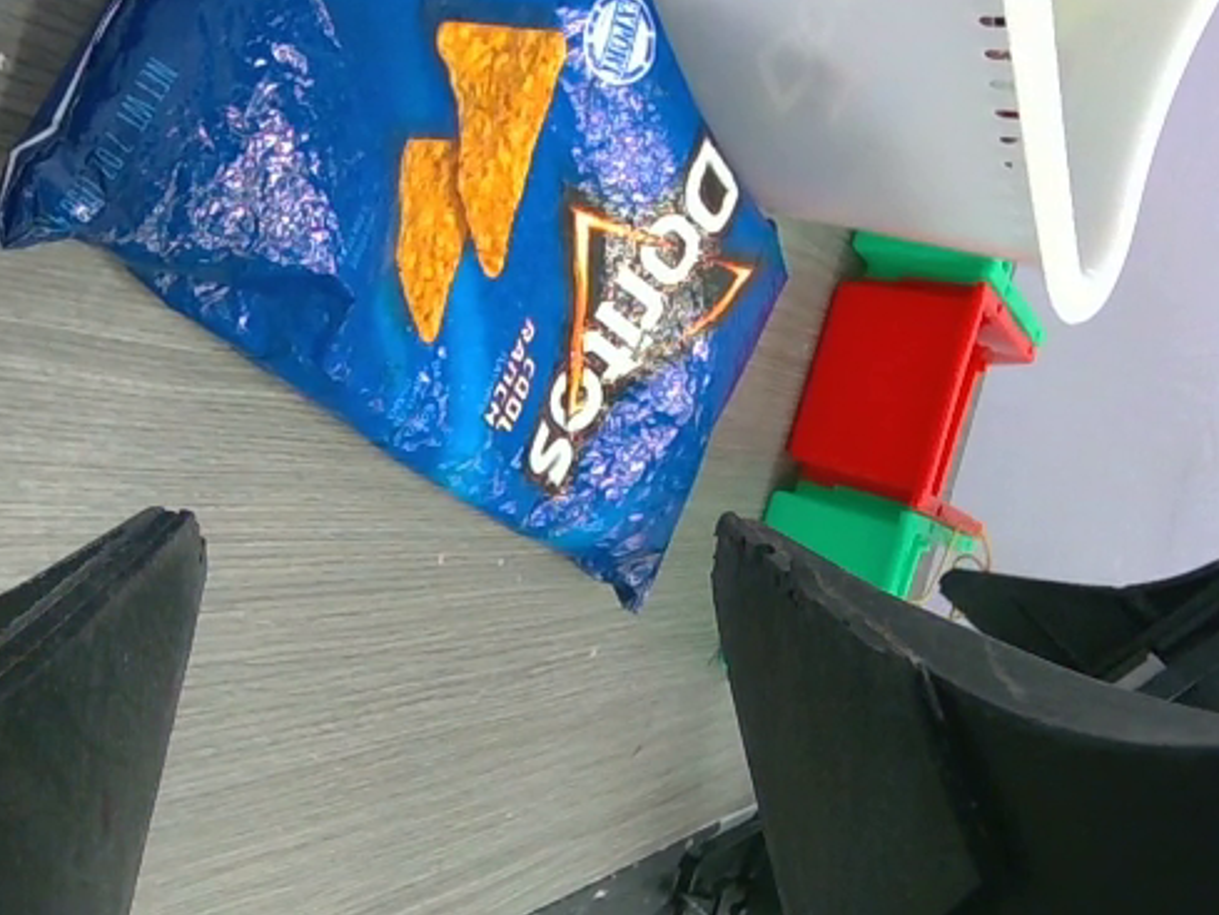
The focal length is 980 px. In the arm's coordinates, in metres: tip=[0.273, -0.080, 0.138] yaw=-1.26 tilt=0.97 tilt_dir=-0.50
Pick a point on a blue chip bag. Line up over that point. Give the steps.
Blue chip bag: pixel (377, 115)
Where the gripper would land: (74, 385)
Error right in the picture ≈ 0.062 m
Error up in the picture ≈ 0.061 m
Picture right, in the arm's axes = (cos(yaw), sin(yaw)) = (cos(-1.26), sin(-1.26)) = (0.306, -0.952)
Picture up, in the arm's axes = (-sin(yaw), cos(yaw)) = (0.952, 0.306)
Move = error right × picture right + error up × picture up = 0.062 × (0.306, -0.952) + 0.061 × (0.952, 0.306) = (0.077, -0.040) m
New position = tip + move = (0.273, -0.080) + (0.077, -0.040) = (0.350, -0.120) m
Length of the move = √(0.077² + (-0.040)²) = 0.087 m
Lined up already (within 0.02 m)? 0.087 ≥ 0.02, so no
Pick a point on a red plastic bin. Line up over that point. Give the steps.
Red plastic bin: pixel (908, 350)
Where the gripper would land: (74, 385)
Error right in the picture ≈ 0.405 m
Error up in the picture ≈ -0.049 m (measured in the arm's xy plane; from this camera angle, the point appears above the landing spot)
Picture right, in the arm's axes = (cos(yaw), sin(yaw)) = (cos(-1.26), sin(-1.26)) = (0.306, -0.952)
Picture up, in the arm's axes = (-sin(yaw), cos(yaw)) = (0.952, 0.306)
Move = error right × picture right + error up × picture up = 0.405 × (0.306, -0.952) + (-0.049) × (0.952, 0.306) = (0.077, -0.401) m
New position = tip + move = (0.273, -0.080) + (0.077, -0.401) = (0.350, -0.481) m
Length of the move = √(0.077² + (-0.401)²) = 0.408 m
Lined up already (within 0.02 m)? 0.408 ≥ 0.02, so no
